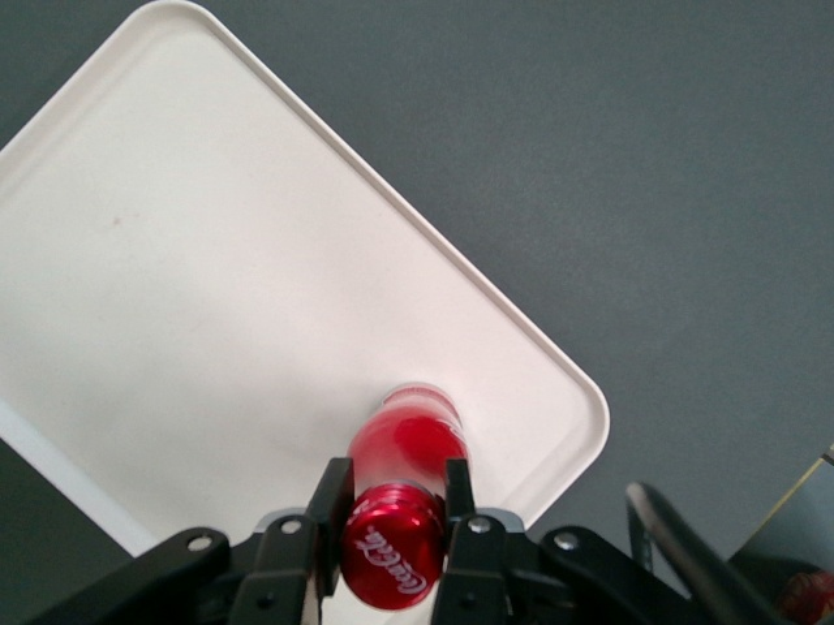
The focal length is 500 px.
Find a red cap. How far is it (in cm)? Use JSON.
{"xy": [392, 539], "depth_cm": 12.1}
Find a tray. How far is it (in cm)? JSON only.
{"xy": [222, 289], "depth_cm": 29.9}
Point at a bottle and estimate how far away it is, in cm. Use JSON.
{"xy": [400, 449], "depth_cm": 16.4}
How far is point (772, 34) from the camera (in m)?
0.310
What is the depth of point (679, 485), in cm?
31.7
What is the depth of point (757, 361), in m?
0.316
